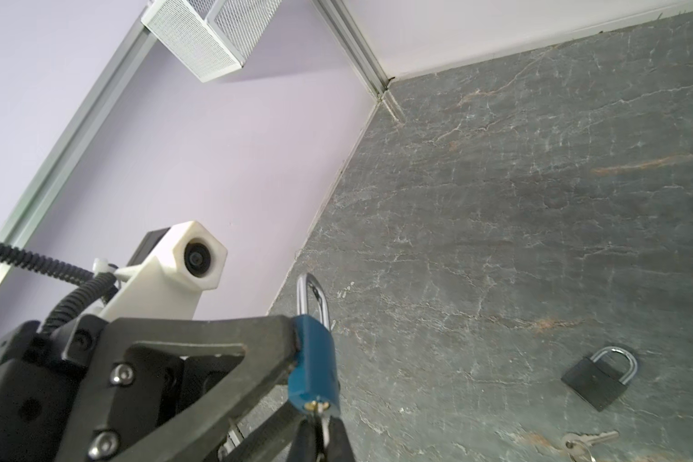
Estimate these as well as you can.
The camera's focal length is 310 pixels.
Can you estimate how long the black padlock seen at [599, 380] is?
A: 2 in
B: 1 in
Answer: A
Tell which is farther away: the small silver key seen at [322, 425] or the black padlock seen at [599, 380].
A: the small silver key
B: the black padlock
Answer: B
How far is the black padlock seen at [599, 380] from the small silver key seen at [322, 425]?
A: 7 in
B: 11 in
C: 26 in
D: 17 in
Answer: B
